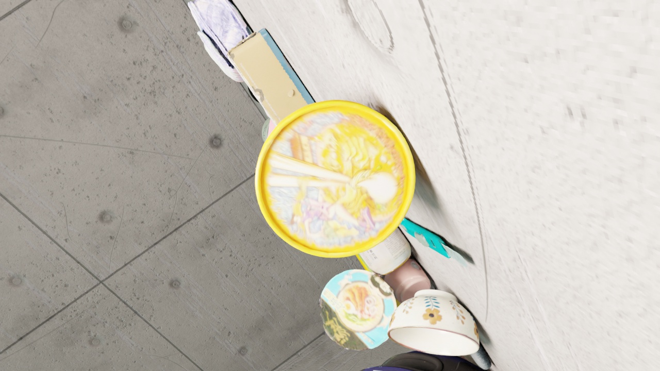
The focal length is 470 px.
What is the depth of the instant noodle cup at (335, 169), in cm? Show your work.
Edge pixels: (254, 180), (414, 180)
True size ≈ 13.5 cm
Apparent size = 414 - 254 = 160 px
Distance from the camera = focal length * true size / apparent size = 470 * 13.5 / 160 = 39.7 cm
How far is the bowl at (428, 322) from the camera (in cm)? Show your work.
Edge pixels: (388, 329), (477, 329)
True size ≈ 11.5 cm
Apparent size = 477 - 388 = 89 px
Distance from the camera = focal length * true size / apparent size = 470 * 11.5 / 89 = 60.7 cm
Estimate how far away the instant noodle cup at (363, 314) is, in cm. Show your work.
Edge pixels: (358, 269), (358, 350)
True size ≈ 12.1 cm
Apparent size = 350 - 269 = 81 px
Distance from the camera = focal length * true size / apparent size = 470 * 12.1 / 81 = 70.2 cm
